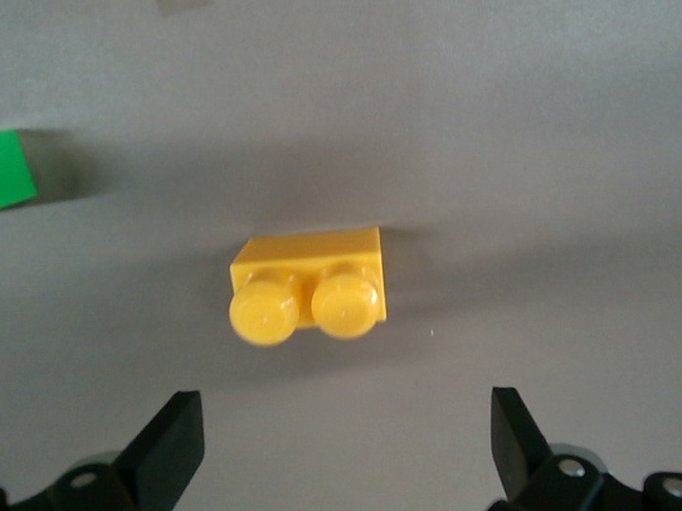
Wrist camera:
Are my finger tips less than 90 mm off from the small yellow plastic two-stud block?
Yes
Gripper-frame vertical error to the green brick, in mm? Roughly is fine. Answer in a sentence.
In the tool frame, the up-or-down offset from the tool line to the green brick is 73 mm up.
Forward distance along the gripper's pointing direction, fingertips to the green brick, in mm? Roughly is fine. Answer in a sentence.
Depth-wise, along the approach, the green brick lies in front of the fingers by 45 mm.
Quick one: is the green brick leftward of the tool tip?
Yes
